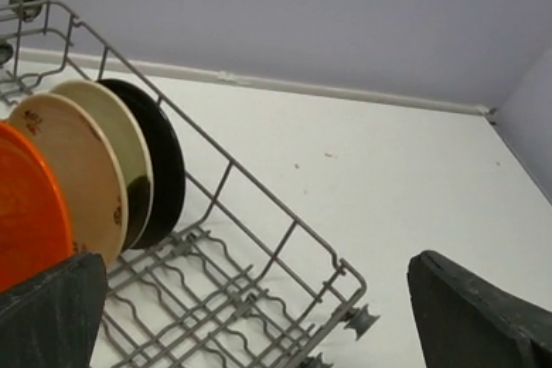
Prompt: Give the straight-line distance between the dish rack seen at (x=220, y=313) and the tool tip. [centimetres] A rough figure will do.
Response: 37 centimetres

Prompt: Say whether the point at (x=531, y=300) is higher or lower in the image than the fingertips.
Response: lower

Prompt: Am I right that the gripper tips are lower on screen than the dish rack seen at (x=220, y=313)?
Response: no

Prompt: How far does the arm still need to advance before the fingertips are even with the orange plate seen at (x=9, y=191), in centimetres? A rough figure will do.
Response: 17 centimetres

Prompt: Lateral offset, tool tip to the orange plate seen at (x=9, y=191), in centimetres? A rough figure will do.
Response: 19 centimetres left

